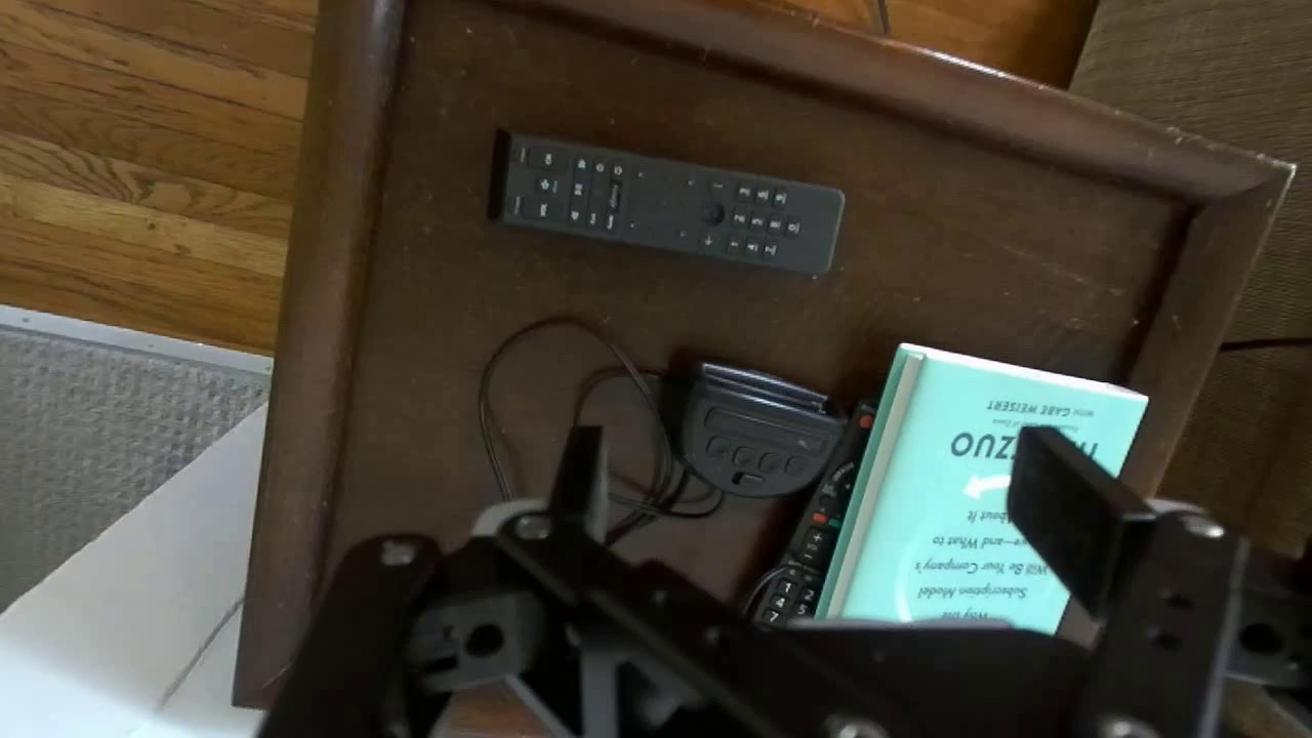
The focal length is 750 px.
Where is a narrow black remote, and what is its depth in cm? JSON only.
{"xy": [585, 191], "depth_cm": 37.7}
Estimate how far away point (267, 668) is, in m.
0.418
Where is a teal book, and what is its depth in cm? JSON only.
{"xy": [936, 560], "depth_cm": 42.4}
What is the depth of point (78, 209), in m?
0.984
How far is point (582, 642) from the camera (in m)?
0.095
